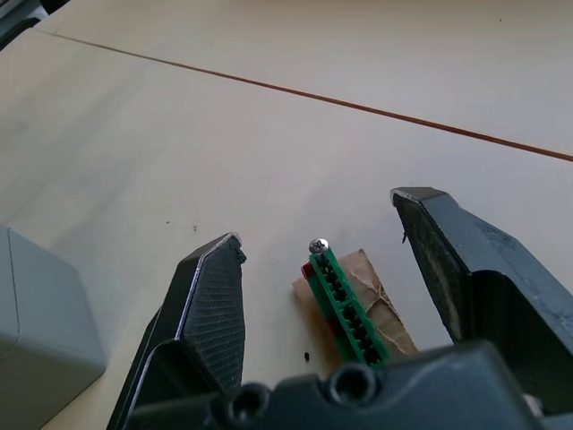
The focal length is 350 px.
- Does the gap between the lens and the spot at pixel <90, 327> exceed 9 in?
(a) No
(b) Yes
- (a) No
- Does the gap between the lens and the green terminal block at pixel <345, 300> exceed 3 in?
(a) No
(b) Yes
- (b) Yes
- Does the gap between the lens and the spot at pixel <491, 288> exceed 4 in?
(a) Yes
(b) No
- (b) No
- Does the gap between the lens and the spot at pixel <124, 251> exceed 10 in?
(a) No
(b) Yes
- (a) No
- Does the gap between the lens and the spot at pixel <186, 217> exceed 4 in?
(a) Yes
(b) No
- (a) Yes
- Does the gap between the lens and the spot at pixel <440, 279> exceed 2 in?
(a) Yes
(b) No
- (a) Yes
